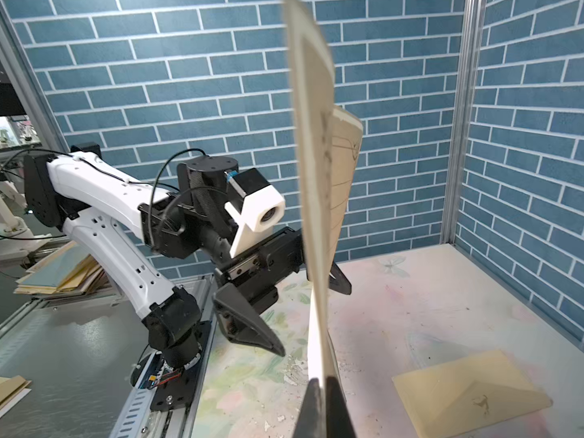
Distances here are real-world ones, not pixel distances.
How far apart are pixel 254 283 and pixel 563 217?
2.019 ft

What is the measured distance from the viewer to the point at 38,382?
0.603 meters

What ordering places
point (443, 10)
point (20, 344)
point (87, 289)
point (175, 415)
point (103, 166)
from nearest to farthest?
point (103, 166), point (175, 415), point (443, 10), point (20, 344), point (87, 289)

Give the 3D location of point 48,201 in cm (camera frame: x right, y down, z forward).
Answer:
(-35.9, -2.3, 45.1)

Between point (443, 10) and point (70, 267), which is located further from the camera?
point (70, 267)

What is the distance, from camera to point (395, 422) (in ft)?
1.310

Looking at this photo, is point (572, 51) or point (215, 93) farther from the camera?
point (215, 93)

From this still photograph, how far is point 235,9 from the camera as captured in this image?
64.2cm

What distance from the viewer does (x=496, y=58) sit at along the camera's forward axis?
62.4 centimetres

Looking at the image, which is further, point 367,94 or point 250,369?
point 367,94

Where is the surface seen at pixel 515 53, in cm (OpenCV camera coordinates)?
(49.2, -33.9, 57.0)

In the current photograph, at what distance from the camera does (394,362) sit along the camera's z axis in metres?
0.493

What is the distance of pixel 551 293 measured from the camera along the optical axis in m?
0.531

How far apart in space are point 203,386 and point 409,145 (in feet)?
2.480

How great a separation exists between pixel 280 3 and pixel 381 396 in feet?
2.558

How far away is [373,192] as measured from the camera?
81.5cm

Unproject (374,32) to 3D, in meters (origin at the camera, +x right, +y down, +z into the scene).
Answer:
(0.204, -0.422, 0.673)

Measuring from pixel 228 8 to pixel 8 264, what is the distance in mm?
1162

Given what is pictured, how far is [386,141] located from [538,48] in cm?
35.1

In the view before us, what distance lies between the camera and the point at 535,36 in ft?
1.713

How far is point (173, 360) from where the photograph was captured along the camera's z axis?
54.2 cm

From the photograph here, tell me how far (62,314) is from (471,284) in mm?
1094

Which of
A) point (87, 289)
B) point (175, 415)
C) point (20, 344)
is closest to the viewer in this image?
point (175, 415)
